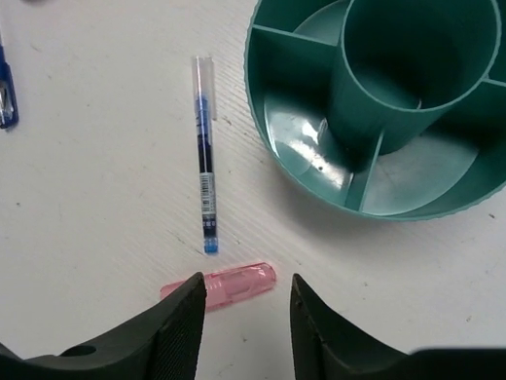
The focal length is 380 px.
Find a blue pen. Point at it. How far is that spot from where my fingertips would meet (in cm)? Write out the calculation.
Where the fingertips would meet: pixel (246, 282), depth ≈ 14.9 cm
Blue pen: pixel (202, 63), depth ≈ 27.7 cm
Forward = object depth − fingertip depth = 27.7 − 14.9 = 12.8 cm
Right of the fingertips ≈ -3.8 cm
Down from the fingertips ≈ -14.5 cm
Total distance = √(forward² + right² + down²) = √(12.8² + (-3.8)² + (-14.5)²) = 19.7 cm
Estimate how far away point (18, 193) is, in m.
0.30
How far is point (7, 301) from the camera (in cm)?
30.1
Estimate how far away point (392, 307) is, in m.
0.27
